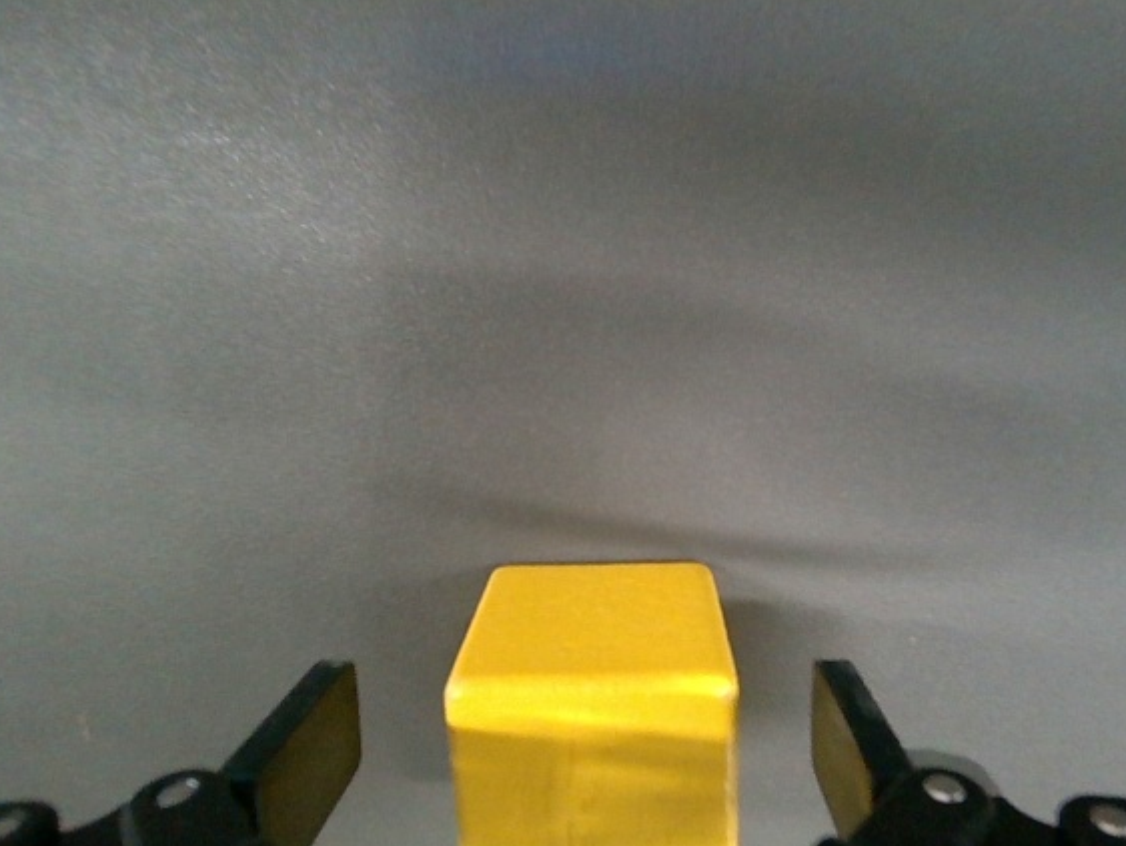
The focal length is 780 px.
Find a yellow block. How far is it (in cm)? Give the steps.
Location: (590, 690)
Endpoints: (449, 727), (734, 727)
Size in pixels = 734 - 449 = 285 px
Real size: about 4.7 cm
Distance = focal length * real size / size in pixels = 780 * 4.7 / 285 = 12.9 cm
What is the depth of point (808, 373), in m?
0.168
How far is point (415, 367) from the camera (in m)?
0.168
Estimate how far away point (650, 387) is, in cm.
16.9
